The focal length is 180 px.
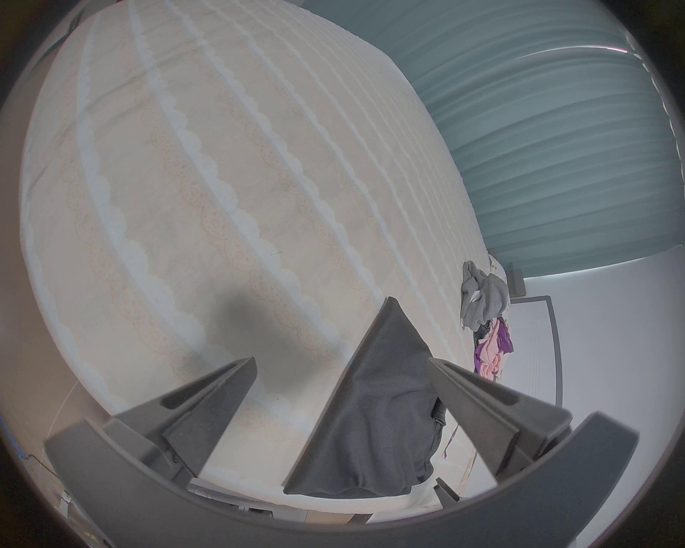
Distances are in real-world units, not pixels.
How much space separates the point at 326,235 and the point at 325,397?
153mm

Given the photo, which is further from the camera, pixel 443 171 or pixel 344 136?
pixel 443 171

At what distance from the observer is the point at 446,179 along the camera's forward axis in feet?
1.913

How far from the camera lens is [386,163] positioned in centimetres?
28.3

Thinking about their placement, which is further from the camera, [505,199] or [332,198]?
[505,199]

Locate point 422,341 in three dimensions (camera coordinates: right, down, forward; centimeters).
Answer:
(11.8, 9.9, 25.0)

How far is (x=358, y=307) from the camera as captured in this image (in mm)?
193

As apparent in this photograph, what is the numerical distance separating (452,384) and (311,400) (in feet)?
0.401

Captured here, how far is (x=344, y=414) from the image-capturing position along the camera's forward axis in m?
0.150

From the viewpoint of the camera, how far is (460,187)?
815mm

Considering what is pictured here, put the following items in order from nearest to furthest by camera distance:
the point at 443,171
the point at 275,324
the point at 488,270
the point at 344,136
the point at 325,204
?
the point at 275,324, the point at 325,204, the point at 344,136, the point at 443,171, the point at 488,270

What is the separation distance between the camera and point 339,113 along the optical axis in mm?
222

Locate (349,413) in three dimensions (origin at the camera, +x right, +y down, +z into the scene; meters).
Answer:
(0.007, 0.135, 0.154)

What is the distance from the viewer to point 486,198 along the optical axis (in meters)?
1.147

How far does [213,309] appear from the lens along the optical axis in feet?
0.346

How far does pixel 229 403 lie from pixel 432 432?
379mm

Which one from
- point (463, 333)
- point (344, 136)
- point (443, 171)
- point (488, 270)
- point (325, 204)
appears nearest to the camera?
point (325, 204)

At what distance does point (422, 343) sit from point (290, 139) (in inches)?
12.14

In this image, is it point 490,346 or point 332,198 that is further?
point 490,346

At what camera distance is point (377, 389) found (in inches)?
7.14

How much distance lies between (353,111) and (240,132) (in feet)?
0.714

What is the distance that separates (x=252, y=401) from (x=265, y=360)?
0.033 metres

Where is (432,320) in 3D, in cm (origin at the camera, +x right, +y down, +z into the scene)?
(16.4, 8.4, 31.0)
